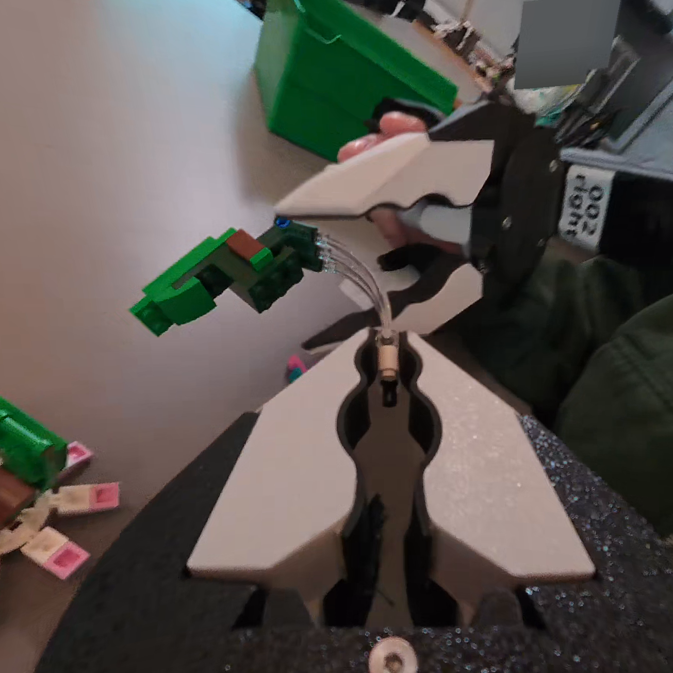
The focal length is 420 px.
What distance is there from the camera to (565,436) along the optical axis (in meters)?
0.27

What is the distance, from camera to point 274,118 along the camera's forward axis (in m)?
0.43

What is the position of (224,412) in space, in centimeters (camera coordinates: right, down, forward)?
(-5.1, 3.6, 20.0)

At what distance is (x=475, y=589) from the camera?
0.206 ft

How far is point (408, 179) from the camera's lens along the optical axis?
0.536 feet

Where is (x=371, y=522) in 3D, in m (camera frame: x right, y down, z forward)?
(0.017, 0.090, 0.191)

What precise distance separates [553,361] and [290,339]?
21.5cm

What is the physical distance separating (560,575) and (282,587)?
43 mm

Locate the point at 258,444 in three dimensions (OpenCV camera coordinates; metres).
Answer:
(-0.016, 0.023, 0.088)

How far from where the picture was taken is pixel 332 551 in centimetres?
6.6

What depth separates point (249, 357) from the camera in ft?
0.76

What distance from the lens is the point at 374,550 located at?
0.18 metres

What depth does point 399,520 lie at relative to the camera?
0.20m

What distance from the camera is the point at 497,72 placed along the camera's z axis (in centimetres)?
297.0

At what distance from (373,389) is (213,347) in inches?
3.79
